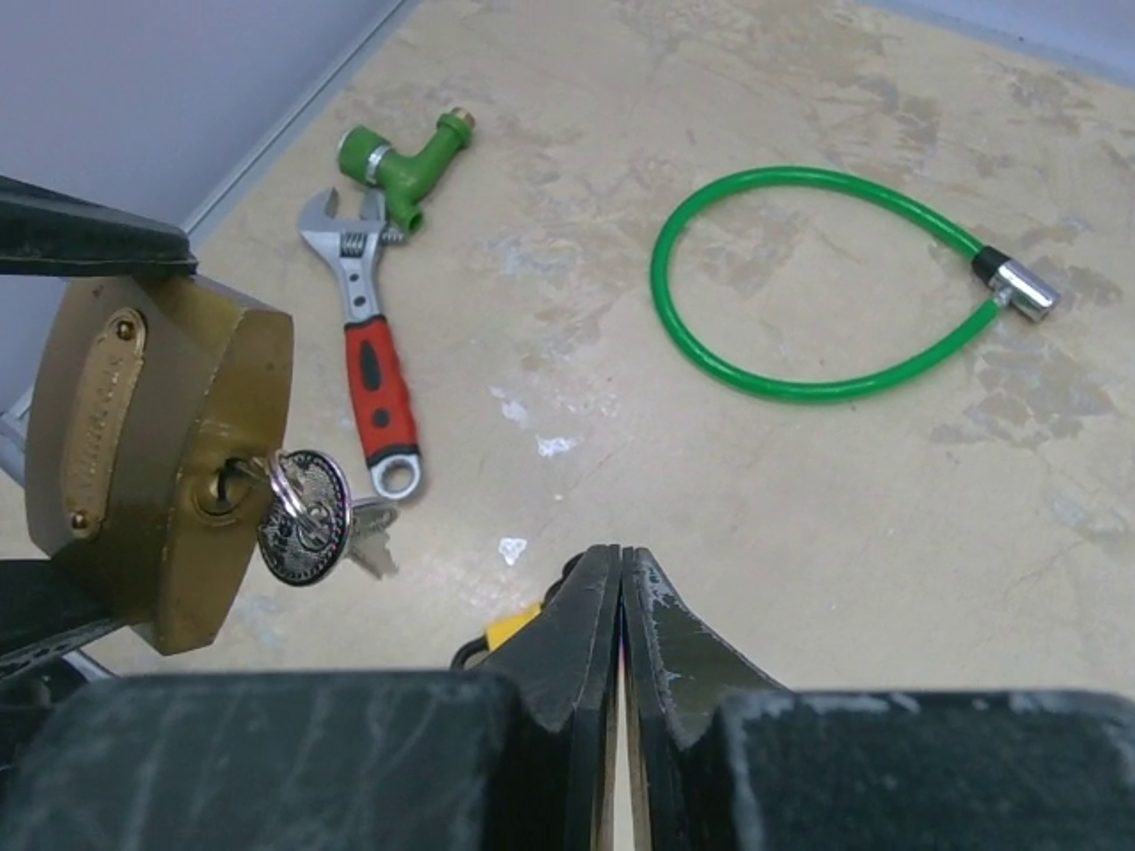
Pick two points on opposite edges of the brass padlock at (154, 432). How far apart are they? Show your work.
Actual span ≈ 5.5 cm
Edges: (117, 614), (186, 277)
Span in pixels = sqrt((186 - 117)^2 + (614 - 277)^2) = 344 px
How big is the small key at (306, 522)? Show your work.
Actual span ≈ 2.0 cm
Edges: (297, 586), (317, 453)
Span in pixels = sqrt((317 - 297)^2 + (586 - 453)^2) = 134 px
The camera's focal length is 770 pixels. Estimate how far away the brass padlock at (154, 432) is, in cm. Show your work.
Distance from the camera = focal length * actual span / span in pixels = 770 * 5.5 / 344 = 12.3 cm
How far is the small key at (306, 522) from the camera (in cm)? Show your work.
Distance from the camera = focal length * actual span / span in pixels = 770 * 2.0 / 134 = 11.5 cm
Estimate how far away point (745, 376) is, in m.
0.489
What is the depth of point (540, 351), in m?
0.516
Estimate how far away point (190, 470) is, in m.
0.113
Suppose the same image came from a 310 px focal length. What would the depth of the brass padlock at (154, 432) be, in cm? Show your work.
Distance from the camera = focal length * actual span / span in pixels = 310 * 5.5 / 344 = 5.0 cm
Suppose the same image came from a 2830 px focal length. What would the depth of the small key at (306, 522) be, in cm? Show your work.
Distance from the camera = focal length * actual span / span in pixels = 2830 * 2.0 / 134 = 42.2 cm
